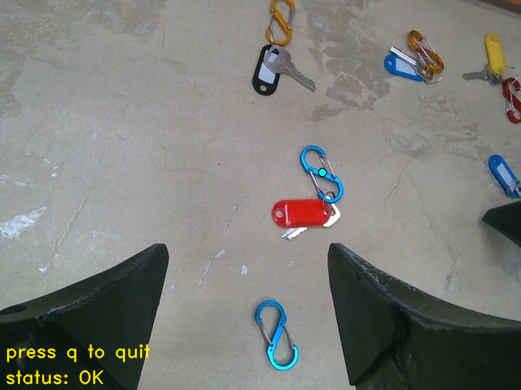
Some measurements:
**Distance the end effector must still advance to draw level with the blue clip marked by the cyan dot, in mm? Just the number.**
111

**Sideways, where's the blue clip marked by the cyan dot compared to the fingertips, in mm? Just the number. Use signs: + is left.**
-57

